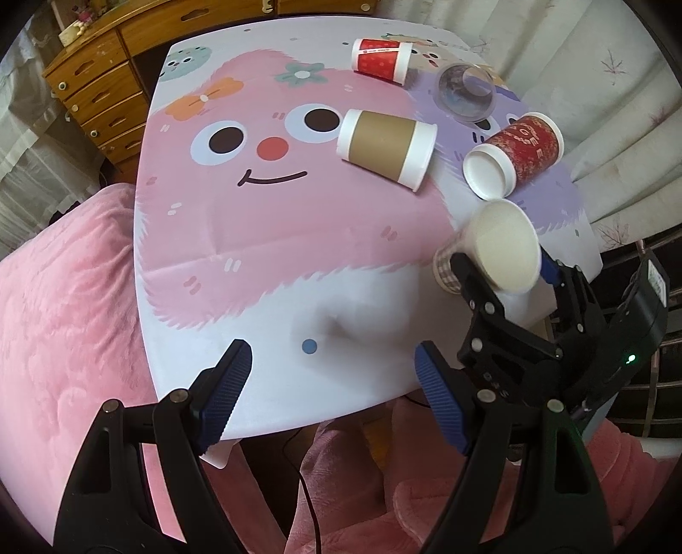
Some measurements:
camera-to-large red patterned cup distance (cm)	21.4
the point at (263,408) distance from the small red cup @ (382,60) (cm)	42.6
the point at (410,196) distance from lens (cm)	26.2
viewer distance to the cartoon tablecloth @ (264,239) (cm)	23.4
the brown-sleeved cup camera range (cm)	21.2
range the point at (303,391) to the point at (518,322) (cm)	24.6
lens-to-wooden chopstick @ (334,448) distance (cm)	No wooden chopstick in view.
